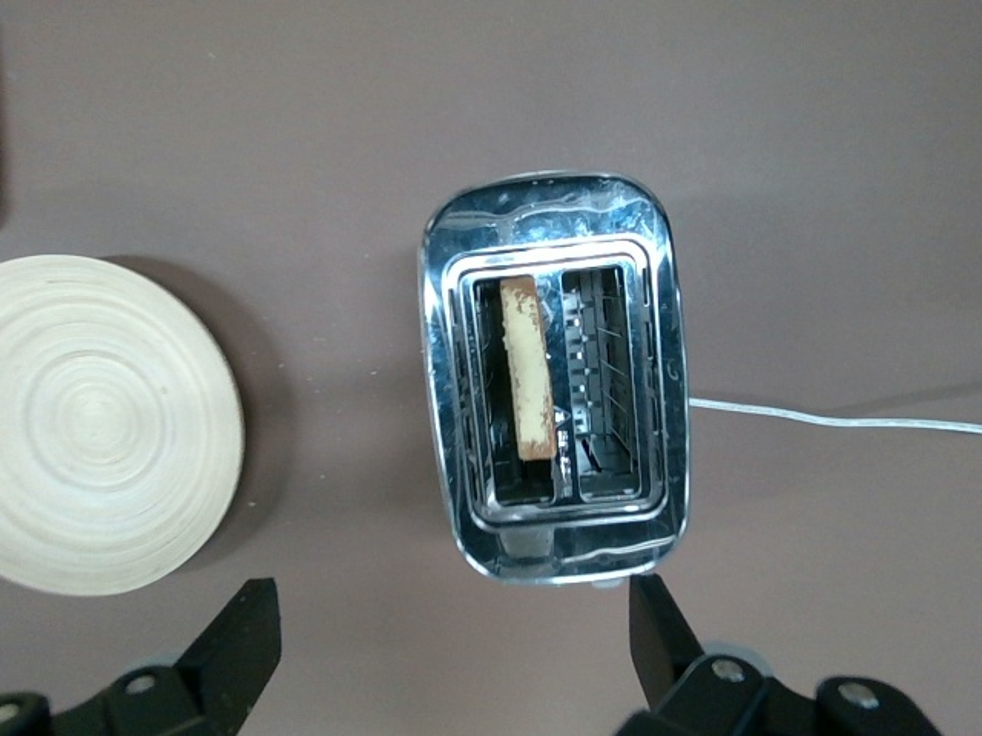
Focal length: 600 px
How far does the toaster located at (556, 385) sit to either side of the jaws? -> Right 4.9 centimetres
Going by the picture from the wrist, should the gripper shift up or shift down to point at the toaster located at (556, 385)? -> Up
After going 30 centimetres forward, am I still short of the toaster located at (556, 385)? Reply YES or NO. -> NO
